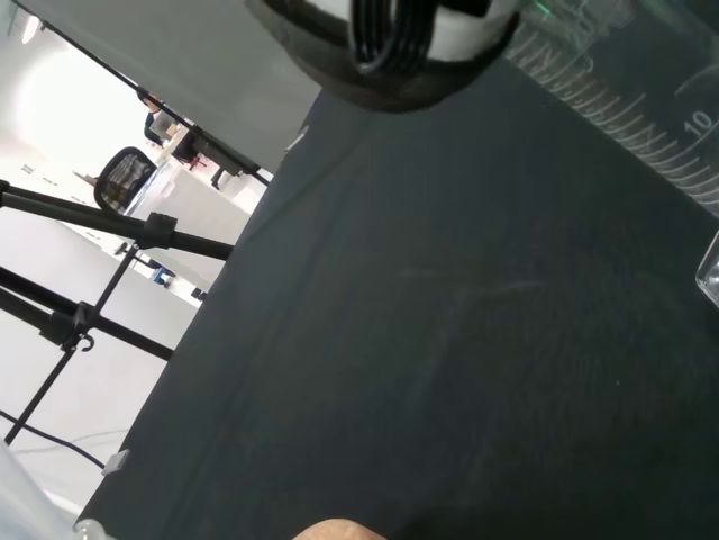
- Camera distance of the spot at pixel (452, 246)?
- Close to 12.1 inches.
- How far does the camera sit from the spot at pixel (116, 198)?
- It's roughly 137.5 inches from the lens.
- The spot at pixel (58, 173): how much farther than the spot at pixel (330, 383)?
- About 216.9 inches.
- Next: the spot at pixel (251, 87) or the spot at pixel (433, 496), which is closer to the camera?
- The spot at pixel (433, 496) is closer to the camera.
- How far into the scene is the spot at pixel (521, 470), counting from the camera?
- Close to 7.5 inches.
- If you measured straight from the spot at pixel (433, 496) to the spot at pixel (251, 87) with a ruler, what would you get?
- Approximately 73.4 inches.
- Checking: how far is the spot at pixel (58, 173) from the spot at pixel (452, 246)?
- Around 242.7 inches, point to point.
